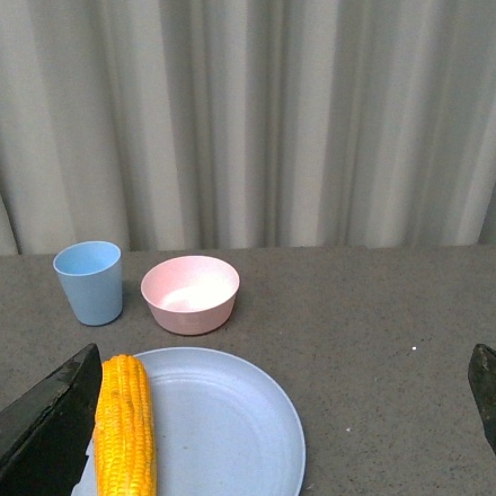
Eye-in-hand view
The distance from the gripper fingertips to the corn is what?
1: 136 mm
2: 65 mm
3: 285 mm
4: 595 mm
3
